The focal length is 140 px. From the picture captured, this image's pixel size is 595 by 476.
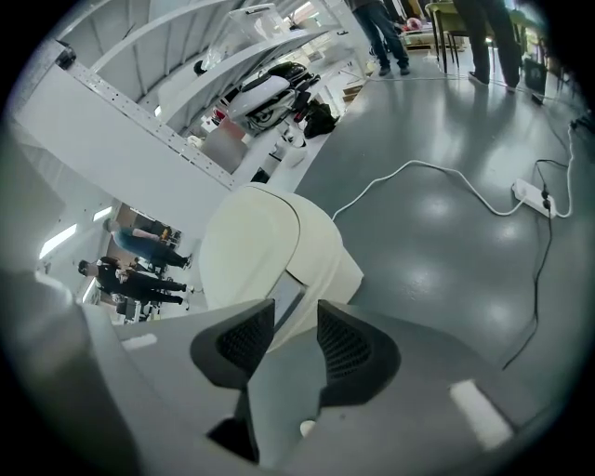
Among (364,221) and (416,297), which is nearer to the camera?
(416,297)

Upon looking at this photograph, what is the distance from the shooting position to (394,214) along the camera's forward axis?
41.9 centimetres

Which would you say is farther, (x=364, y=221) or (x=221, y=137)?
(x=221, y=137)

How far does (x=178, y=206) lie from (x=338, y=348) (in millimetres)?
527

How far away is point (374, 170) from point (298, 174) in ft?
2.00

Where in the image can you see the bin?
[265, 252]

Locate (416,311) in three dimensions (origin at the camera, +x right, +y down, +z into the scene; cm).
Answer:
(31.5, 20.6, 28.1)

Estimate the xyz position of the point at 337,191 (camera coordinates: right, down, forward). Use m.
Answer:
(0.175, -0.194, 0.605)

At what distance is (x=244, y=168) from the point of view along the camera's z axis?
61.8cm

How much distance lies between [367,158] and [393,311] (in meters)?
0.64

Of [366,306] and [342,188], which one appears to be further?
[342,188]

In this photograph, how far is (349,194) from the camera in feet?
1.83

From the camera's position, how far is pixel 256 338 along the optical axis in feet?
0.25

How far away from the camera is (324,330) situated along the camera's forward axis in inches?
3.43

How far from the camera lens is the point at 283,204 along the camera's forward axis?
15.5 cm

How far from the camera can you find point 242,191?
198 millimetres

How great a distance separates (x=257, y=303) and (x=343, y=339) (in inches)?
2.33

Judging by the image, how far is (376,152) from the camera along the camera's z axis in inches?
22.37
